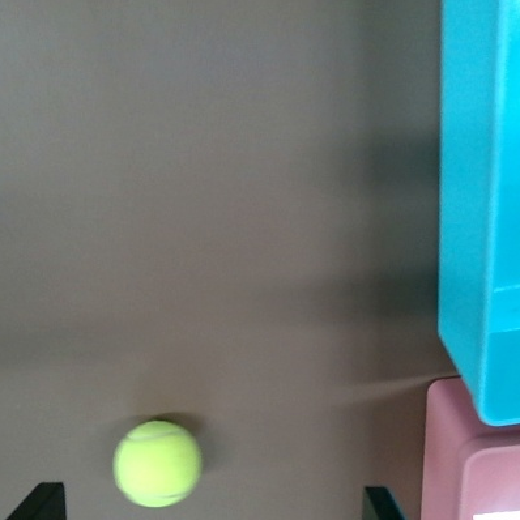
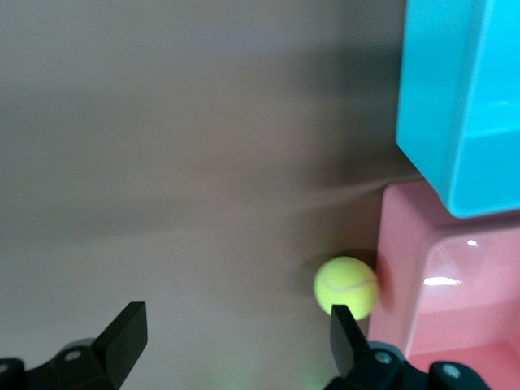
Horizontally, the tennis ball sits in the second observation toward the right.
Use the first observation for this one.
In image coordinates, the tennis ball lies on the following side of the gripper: left.
